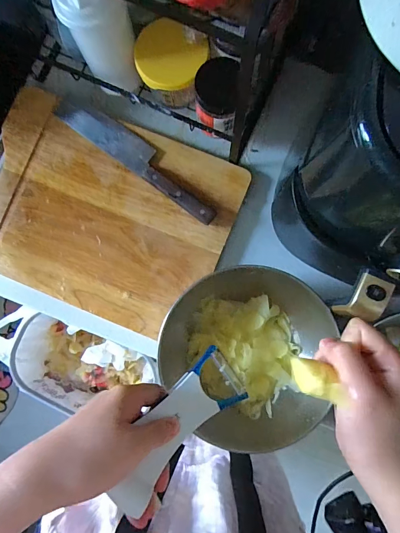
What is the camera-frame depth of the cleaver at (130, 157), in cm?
50.3
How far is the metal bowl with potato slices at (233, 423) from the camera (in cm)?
48.6
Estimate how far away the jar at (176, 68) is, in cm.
46.3
